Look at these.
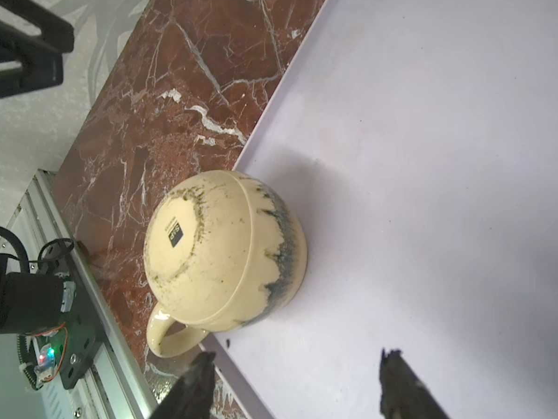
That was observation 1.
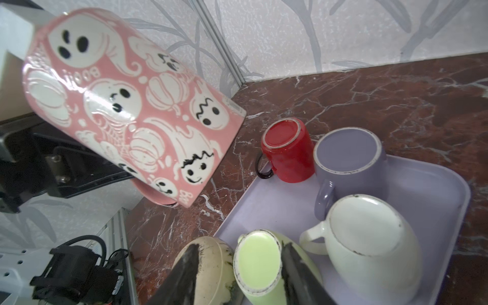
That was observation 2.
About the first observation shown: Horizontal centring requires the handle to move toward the right.
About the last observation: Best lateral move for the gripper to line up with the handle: right.
